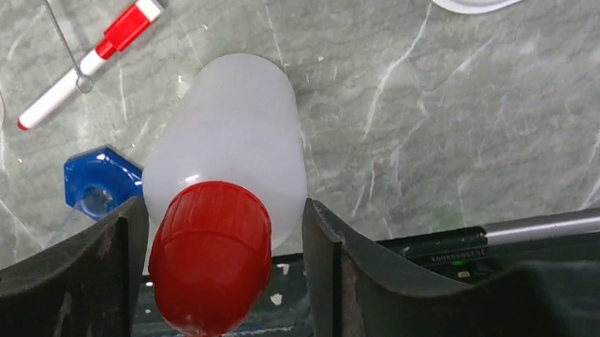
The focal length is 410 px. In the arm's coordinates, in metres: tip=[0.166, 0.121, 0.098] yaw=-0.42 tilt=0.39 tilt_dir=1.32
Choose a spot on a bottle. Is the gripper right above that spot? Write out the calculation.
Bottle: at (223, 176)
Spot straight below the gripper: (227, 211)
Gap right in the picture ≈ 0.001 m
Gap up in the picture ≈ 0.022 m
Picture right, in the arm's axes = (cos(yaw), sin(yaw)) = (cos(-0.42), sin(-0.42)) = (0.913, -0.408)
Picture up, in the arm's axes = (-sin(yaw), cos(yaw)) = (0.408, 0.913)
Move = gap right · picture right + gap up · picture up = 0.001 · (0.913, -0.408) + 0.022 · (0.408, 0.913) = (0.010, 0.020) m
New position = tip + move = (0.166, 0.121) + (0.010, 0.020) = (0.176, 0.141) m
Distance to move = √(0.010² + 0.020²) = 0.022 m
Lined up (within 0.02 m)? 0.022 ≥ 0.02, so no
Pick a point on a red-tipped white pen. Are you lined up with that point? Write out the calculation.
Red-tipped white pen: at (143, 11)
Spot straight below the gripper: (227, 211)
Gap right in the picture ≈ -0.048 m
Gap up in the picture ≈ 0.059 m
Picture right, in the arm's axes = (cos(yaw), sin(yaw)) = (cos(-0.42), sin(-0.42)) = (0.913, -0.408)
Picture up, in the arm's axes = (-sin(yaw), cos(yaw)) = (0.408, 0.913)
Move = gap right · picture right + gap up · picture up = -0.048 · (0.913, -0.408) + 0.059 · (0.408, 0.913) = (-0.020, 0.073) m
New position = tip + move = (0.166, 0.121) + (-0.020, 0.073) = (0.146, 0.194) m
Distance to move = √((-0.020)² + 0.073²) = 0.076 m
Lined up (within 0.02 m)? 0.076 ≥ 0.02, so no
